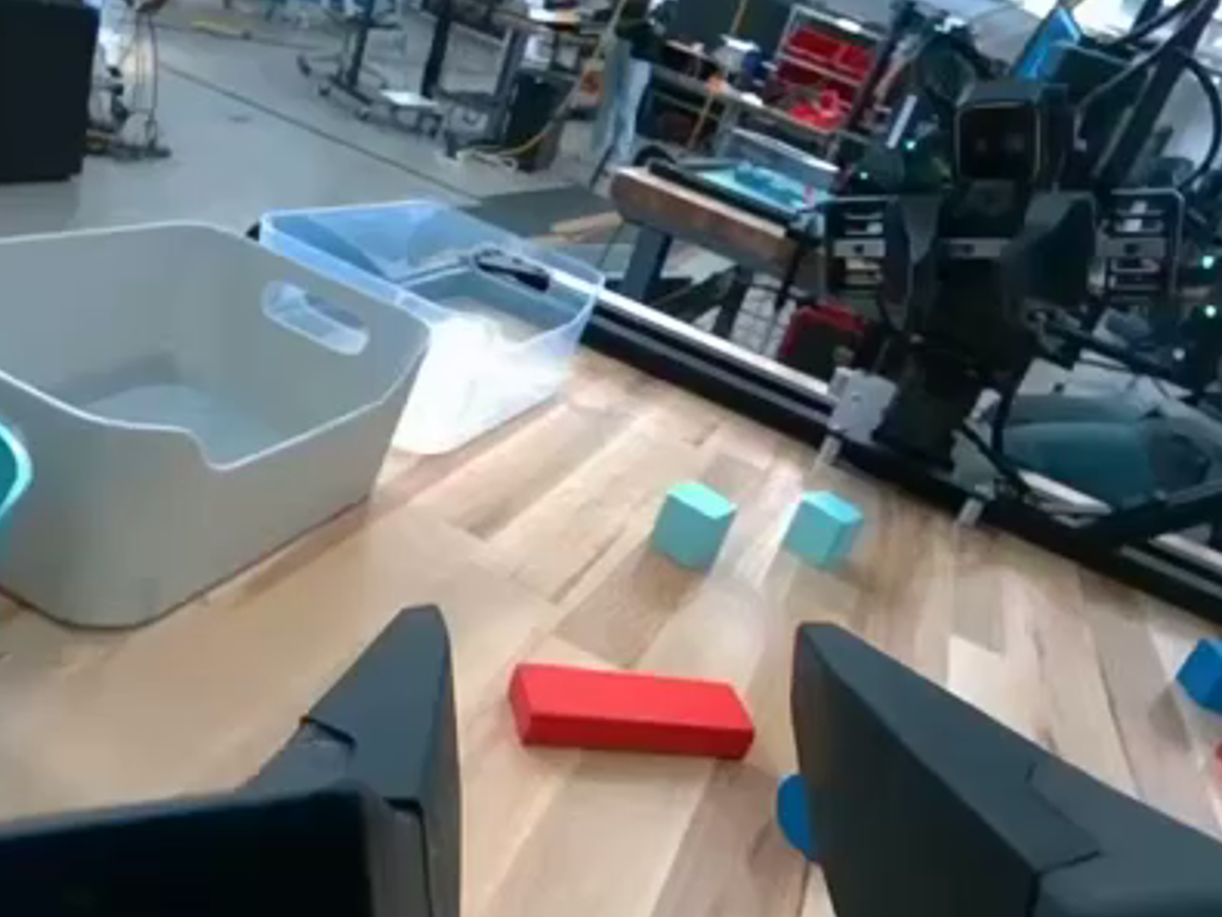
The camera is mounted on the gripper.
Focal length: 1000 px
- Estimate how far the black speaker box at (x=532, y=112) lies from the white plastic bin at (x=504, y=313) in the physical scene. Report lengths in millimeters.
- 3544 millimeters
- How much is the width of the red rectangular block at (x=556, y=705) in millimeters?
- 28 millimeters
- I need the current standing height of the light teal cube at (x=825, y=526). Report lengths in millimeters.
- 28 millimeters
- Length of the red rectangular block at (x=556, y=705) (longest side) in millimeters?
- 91 millimeters
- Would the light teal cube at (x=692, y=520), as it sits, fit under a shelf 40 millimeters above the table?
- Yep
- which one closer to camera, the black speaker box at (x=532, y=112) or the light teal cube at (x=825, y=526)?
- The light teal cube
